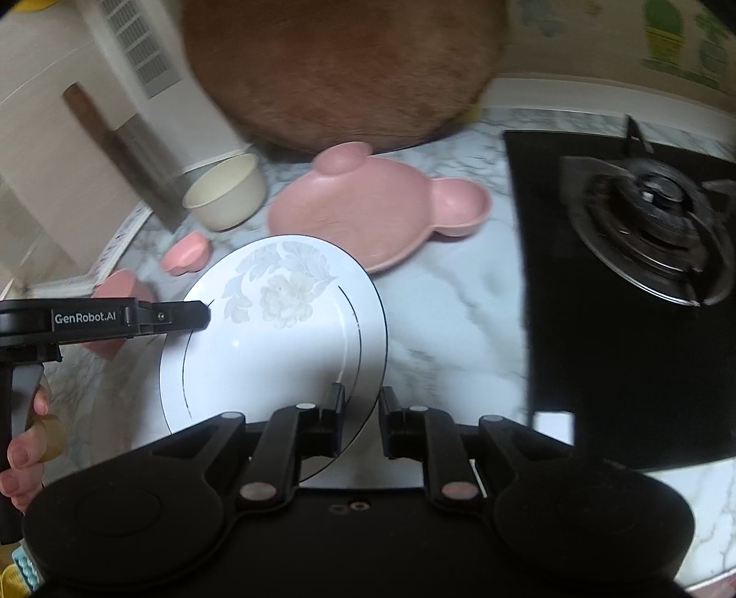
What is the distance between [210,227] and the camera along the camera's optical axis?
42.4 centimetres

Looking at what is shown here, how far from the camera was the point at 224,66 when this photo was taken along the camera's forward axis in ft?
1.055

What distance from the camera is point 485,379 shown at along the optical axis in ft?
0.740

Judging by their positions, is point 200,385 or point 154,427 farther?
point 154,427

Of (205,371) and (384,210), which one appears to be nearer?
(205,371)

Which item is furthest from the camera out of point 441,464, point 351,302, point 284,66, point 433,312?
point 284,66

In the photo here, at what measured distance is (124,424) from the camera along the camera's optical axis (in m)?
0.293

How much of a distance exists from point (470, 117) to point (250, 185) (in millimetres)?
325

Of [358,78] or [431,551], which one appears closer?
[431,551]

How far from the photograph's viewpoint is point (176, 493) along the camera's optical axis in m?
0.051

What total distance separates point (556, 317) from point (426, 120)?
0.299 metres

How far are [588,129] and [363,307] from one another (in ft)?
1.484

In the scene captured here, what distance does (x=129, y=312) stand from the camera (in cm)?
14.9

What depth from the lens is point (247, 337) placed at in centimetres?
20.5

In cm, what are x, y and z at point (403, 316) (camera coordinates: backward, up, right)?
(-27.6, -0.3, 3.3)

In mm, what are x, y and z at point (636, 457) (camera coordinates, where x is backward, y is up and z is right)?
(-151, -92, 175)

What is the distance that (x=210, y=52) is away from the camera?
0.301 m

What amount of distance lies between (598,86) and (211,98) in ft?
1.861

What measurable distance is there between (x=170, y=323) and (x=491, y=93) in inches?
20.51

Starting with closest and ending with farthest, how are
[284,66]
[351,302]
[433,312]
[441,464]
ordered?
[441,464] < [351,302] < [433,312] < [284,66]

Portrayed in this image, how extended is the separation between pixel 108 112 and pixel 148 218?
19.2 cm

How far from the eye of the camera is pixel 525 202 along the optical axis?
304 millimetres

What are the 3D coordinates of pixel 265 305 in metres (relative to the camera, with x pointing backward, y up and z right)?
(-0.209, 0.005, -0.060)
